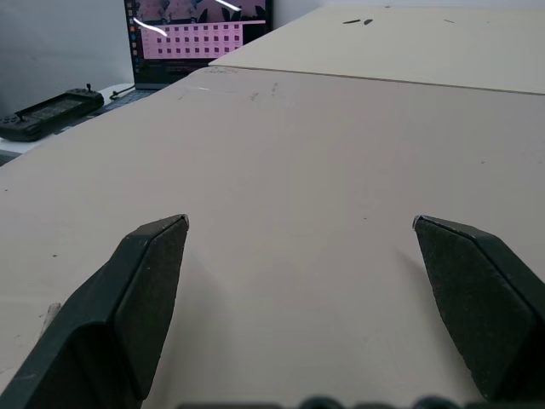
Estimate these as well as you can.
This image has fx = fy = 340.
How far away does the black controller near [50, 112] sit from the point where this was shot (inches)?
29.1 inches
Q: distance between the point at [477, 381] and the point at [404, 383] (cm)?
1.9 centimetres
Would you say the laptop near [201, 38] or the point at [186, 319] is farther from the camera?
The laptop near [201, 38]
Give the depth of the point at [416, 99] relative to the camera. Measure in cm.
24.7 centimetres
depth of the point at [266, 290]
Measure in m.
0.111 metres
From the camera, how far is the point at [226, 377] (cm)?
8.8 centimetres
